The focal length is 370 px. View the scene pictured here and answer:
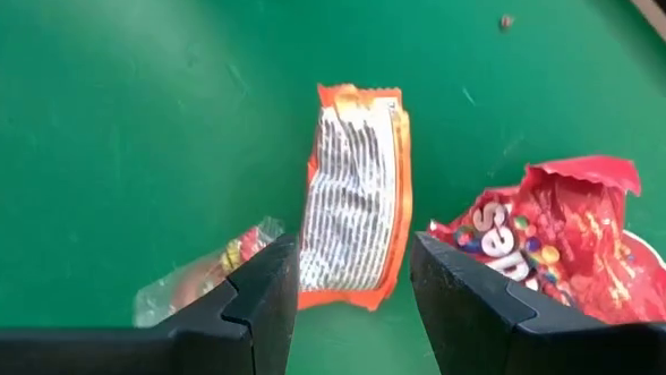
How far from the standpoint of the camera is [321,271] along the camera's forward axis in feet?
0.412

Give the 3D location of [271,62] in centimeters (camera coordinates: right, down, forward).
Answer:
(-2.5, -5.1, 14.9)

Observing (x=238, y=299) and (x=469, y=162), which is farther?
(x=469, y=162)

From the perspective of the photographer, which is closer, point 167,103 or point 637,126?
point 637,126

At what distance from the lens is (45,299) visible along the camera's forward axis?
0.164 m

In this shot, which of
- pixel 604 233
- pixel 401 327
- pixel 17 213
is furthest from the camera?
pixel 17 213

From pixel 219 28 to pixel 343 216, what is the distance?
3.77 inches

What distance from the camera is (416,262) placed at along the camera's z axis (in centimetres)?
9.9

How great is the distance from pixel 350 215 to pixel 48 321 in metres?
0.151

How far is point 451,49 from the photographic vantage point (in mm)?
139

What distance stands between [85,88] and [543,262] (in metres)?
0.197

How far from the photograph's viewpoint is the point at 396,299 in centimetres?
14.2

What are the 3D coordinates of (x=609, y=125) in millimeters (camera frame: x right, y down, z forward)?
(99, -22, 131)

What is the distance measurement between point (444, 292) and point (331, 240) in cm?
5.1

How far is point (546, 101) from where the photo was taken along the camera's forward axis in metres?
0.135

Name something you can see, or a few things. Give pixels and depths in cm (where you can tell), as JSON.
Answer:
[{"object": "red candy packet", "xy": [557, 244], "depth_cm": 12.1}, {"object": "clear-wrapped sweet", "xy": [199, 280]}, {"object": "orange-edged candy packet", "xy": [357, 204], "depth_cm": 12.4}]

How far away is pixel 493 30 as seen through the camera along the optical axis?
13.7 cm

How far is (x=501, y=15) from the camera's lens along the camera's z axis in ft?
0.449
